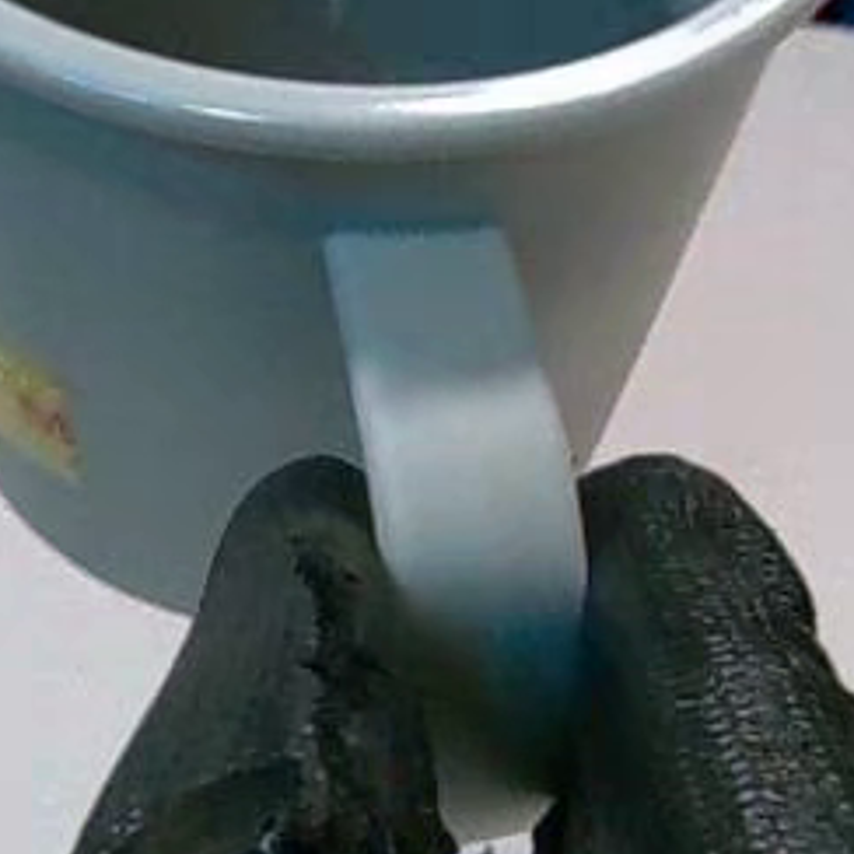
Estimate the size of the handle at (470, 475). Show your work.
Actual size ≈ 3.6 cm
Opposite edges: (424, 231), (535, 815)
Size in the image = sqrt((535 - 424)^2 + (815 - 231)^2) = 594 px
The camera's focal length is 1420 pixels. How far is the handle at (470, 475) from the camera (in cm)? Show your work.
Distance = focal length * actual size / size in the image = 1420 * 3.6 / 594 = 8.6 cm
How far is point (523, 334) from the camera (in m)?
0.09
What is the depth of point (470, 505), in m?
0.08
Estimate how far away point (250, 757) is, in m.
0.06
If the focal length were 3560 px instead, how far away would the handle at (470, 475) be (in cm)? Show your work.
Distance = focal length * actual size / size in the image = 3560 * 3.6 / 594 = 21.6 cm
